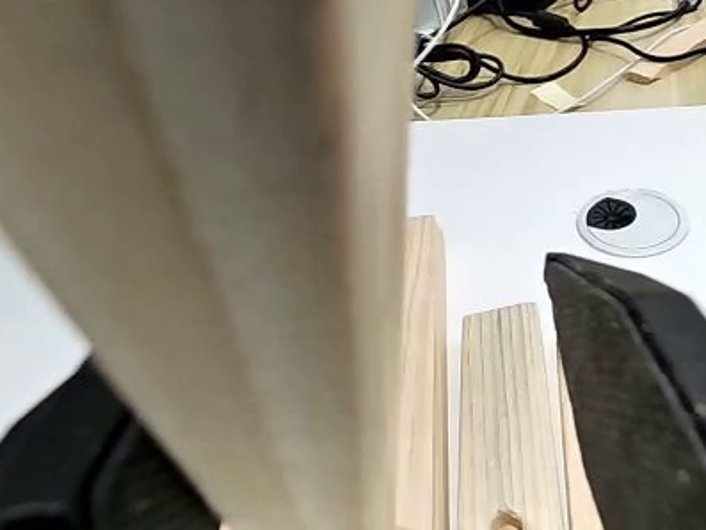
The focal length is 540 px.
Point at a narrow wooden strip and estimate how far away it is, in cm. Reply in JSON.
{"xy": [511, 497], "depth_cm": 17.2}
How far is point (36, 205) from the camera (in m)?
0.043
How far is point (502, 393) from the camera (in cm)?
20.0
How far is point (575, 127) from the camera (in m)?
0.342
